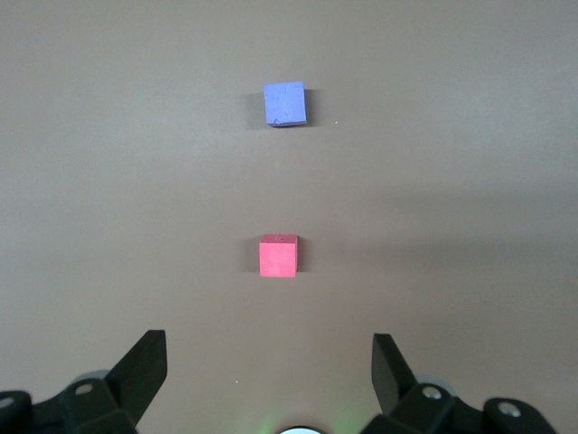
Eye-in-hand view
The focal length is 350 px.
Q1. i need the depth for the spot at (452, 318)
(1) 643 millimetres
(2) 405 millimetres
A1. (1) 643 millimetres

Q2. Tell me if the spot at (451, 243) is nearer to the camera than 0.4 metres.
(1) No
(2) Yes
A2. (1) No

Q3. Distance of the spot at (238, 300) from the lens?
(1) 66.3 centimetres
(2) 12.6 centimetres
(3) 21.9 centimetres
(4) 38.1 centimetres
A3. (1) 66.3 centimetres

